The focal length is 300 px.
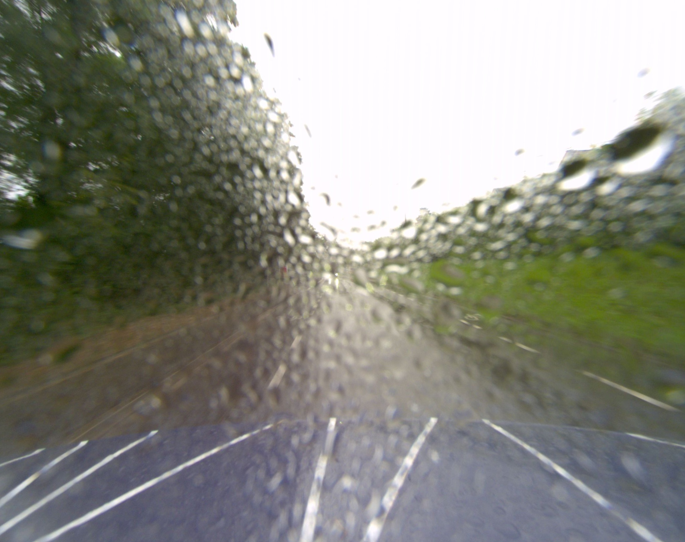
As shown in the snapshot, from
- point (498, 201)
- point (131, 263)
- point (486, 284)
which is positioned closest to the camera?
point (131, 263)

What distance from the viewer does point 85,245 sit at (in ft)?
19.0

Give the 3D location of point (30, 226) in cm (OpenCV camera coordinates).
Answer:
(-587, -84, 541)

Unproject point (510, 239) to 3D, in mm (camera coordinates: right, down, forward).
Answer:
(7231, -1358, 13127)

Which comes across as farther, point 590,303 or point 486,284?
point 486,284

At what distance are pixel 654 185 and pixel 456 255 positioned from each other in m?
12.6

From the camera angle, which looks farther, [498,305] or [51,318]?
[498,305]

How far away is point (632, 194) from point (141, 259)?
43.3 ft

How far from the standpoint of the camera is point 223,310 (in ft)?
36.0

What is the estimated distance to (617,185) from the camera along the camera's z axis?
8727 mm

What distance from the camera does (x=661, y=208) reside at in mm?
7201

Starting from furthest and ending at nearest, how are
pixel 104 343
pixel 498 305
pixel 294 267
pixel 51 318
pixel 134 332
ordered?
pixel 294 267, pixel 498 305, pixel 134 332, pixel 104 343, pixel 51 318

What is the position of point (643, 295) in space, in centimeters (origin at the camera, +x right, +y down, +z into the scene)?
(609, 49, 626)

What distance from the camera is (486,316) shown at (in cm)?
944

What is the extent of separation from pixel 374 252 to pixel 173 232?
4418 centimetres

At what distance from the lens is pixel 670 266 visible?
22.0 feet

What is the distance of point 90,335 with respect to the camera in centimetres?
576

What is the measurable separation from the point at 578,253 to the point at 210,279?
13408 mm

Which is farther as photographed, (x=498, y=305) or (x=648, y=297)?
(x=498, y=305)

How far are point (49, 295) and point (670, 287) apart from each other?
1196 cm

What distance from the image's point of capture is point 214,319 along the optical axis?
919cm

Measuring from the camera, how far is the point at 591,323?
6062mm

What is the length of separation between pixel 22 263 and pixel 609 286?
37.9 ft
